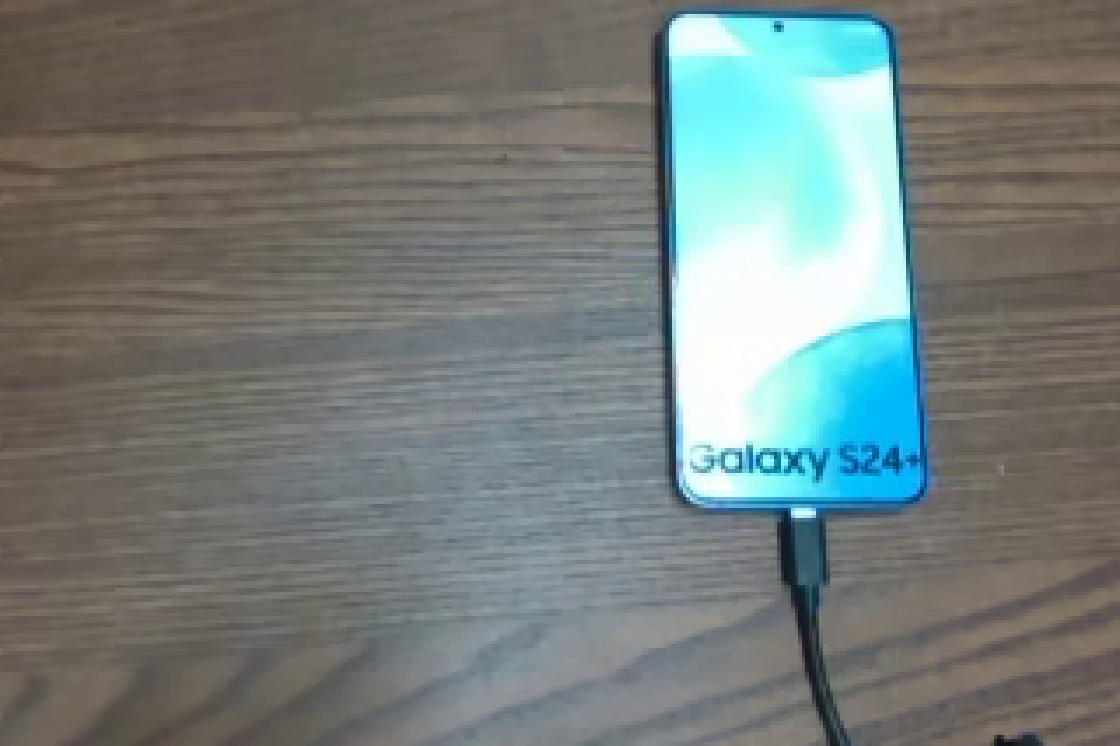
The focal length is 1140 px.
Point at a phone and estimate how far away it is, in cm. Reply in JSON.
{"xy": [796, 387], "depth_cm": 33.9}
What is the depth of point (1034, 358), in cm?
35.3
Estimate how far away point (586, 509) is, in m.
0.34
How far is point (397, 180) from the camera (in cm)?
35.2
